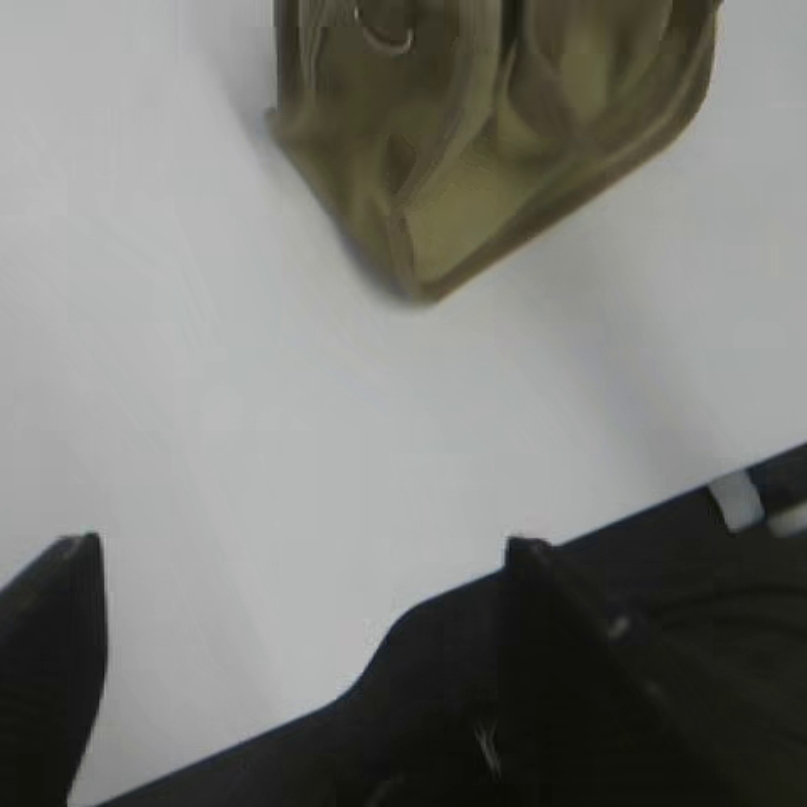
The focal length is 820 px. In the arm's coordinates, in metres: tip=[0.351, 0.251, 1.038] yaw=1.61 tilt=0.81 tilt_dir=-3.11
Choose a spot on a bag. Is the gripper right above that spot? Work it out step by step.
Bag: pixel (501, 135)
Going straight down, the gripper lands at: (278, 710)
Error right in the image ≈ 0.112 m
Error up in the image ≈ 0.281 m
Image right, in the arm's axes = (cos(yaw), sin(yaw)) = (cos(1.61), sin(1.61)) = (-0.039, 0.999)
Image up, in the arm's axes = (-sin(yaw), cos(yaw)) = (-0.999, -0.039)
Move = error right × image right + error up × image up = 0.112 × (-0.039, 0.999) + 0.281 × (-0.999, -0.039) = (-0.285, 0.101) m
Goal = tip + move = (0.351, 0.251) + (-0.285, 0.101) = (0.066, 0.352) m
Distance to move = √((-0.285)² + 0.101²) = 0.302 m
Lined up (within 0.02 m)? 0.302 ≥ 0.02, so no
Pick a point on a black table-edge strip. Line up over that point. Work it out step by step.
Black table-edge strip: pixel (661, 525)
Going straight down, the gripper lands at: (278, 710)
Error right in the image ≈ 0.196 m
Error up in the image ≈ 0.093 m
Image right, in the arm's axes = (cos(yaw), sin(yaw)) = (cos(1.61), sin(1.61)) = (-0.039, 0.999)
Image up, in the arm's axes = (-sin(yaw), cos(yaw)) = (-0.999, -0.039)
Move = error right × image right + error up × image up = 0.196 × (-0.039, 0.999) + 0.093 × (-0.999, -0.039) = (-0.101, 0.192) m
Goal = tip + move = (0.351, 0.251) + (-0.101, 0.192) = (0.250, 0.443) m
Distance to move = √((-0.101)² + 0.192²) = 0.217 m
Lined up to begin with (within 0.02 m)? 0.217 ≥ 0.02, so no
